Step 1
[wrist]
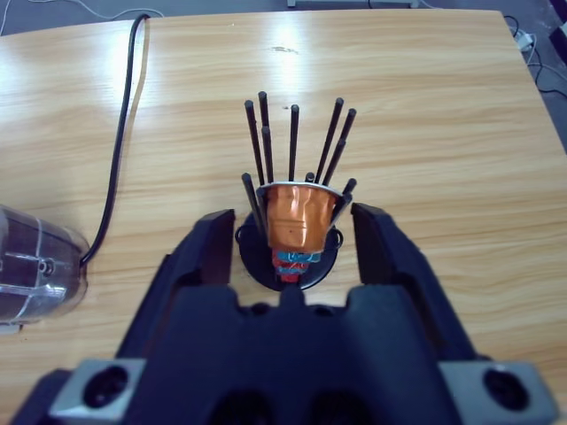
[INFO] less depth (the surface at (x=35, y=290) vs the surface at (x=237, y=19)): the surface at (x=35, y=290)
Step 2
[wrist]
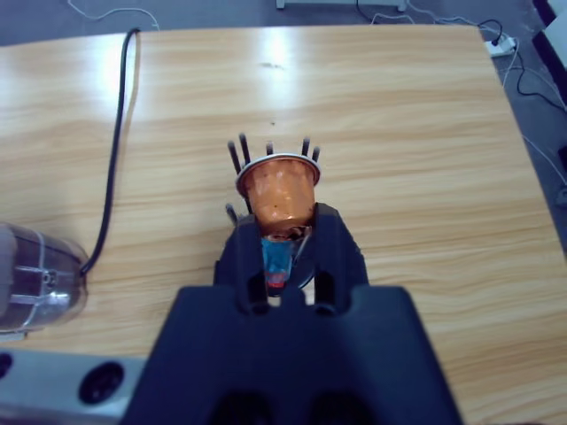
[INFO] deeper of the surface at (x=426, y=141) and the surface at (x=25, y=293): the surface at (x=426, y=141)
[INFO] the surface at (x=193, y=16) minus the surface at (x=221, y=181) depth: 102.8 centimeters
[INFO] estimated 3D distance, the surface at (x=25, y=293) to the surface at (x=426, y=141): 48.7 centimeters
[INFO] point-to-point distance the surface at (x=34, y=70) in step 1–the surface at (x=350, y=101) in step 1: 44.3 centimeters
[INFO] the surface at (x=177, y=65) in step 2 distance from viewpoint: 38.6 centimeters
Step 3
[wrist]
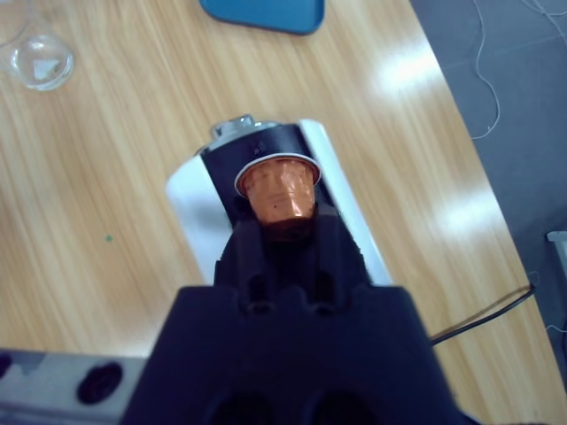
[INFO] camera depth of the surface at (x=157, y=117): 32.2 centimeters
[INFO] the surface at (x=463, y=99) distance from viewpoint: 133.2 centimeters
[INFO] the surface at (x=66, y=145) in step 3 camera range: 29.8 centimeters
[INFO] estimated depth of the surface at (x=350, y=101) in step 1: 35.7 centimeters
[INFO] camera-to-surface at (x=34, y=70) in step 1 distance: 35.1 centimeters
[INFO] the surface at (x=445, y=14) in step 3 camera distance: 134.7 centimeters
